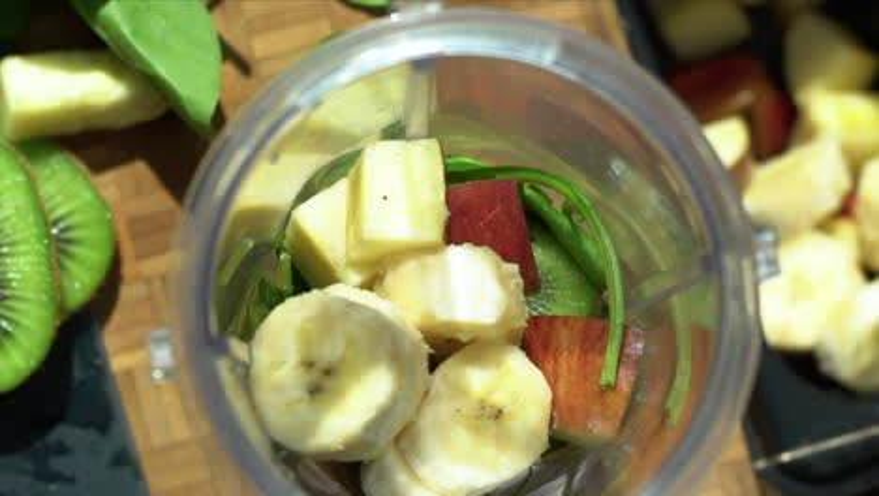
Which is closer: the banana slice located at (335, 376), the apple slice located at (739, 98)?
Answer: The banana slice.
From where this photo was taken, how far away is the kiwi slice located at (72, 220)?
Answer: 36.9 cm.
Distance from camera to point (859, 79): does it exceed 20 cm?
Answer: Yes.
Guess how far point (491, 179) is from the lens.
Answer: 33.1 cm.
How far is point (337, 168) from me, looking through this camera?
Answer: 33.5 cm.
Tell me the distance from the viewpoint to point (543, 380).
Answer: 31.5 cm.
